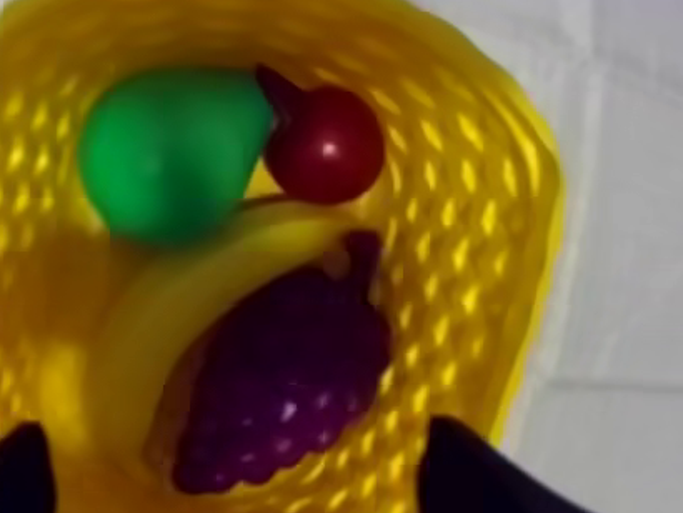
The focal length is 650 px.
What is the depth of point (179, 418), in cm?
25.2
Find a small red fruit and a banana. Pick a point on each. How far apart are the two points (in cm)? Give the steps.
Small red fruit: at (327, 154), depth ≈ 22.9 cm
Banana: at (190, 285), depth ≈ 23.8 cm
Difference across the image ≈ 6.9 cm
Depth difference = 23.8 - 22.9 = 0.9 cm
Total distance = sqrt(difference across the image^2 + depth difference^2) = sqrt(6.9^2 + 0.9^2) = 7.0 cm
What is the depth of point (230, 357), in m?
0.240
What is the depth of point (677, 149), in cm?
29.9
